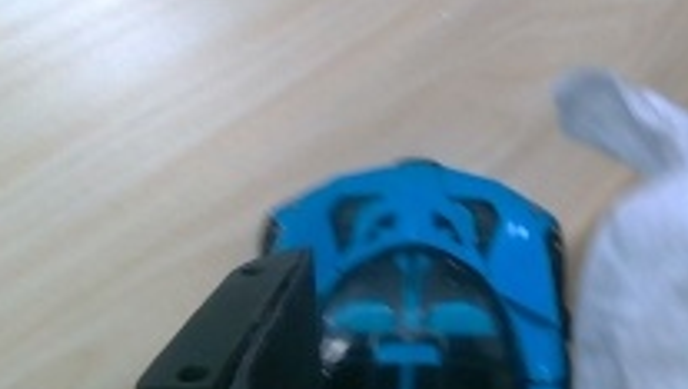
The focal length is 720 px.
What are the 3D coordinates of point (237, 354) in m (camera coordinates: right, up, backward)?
(-0.011, -0.017, -0.075)

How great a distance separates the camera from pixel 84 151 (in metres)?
0.212

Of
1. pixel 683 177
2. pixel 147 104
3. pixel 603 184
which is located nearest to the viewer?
pixel 683 177

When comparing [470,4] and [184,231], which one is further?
[470,4]

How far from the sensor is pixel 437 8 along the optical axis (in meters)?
0.239

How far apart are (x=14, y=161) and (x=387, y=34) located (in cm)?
11.3

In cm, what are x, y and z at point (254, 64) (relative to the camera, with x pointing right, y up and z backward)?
(-2.6, 3.9, -22.8)

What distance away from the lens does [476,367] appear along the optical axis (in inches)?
5.20

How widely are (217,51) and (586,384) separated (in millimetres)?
153

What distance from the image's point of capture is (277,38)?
23.5cm

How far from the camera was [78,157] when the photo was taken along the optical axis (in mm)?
211

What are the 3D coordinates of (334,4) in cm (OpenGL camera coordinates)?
(-0.2, 6.1, -24.3)

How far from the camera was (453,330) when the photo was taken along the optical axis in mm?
142

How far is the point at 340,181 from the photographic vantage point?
0.176 meters

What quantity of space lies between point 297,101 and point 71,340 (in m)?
0.090

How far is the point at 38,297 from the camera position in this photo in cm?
18.4

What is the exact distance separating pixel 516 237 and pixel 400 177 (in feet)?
0.108

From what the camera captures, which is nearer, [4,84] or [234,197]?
[234,197]

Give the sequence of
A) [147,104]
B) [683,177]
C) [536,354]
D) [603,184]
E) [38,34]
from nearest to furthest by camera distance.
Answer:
[683,177] → [536,354] → [603,184] → [147,104] → [38,34]

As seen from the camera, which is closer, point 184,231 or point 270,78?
point 184,231

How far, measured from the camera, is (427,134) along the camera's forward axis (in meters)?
0.206

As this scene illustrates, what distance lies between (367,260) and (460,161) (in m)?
0.056

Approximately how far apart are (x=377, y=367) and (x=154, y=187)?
9.8 cm
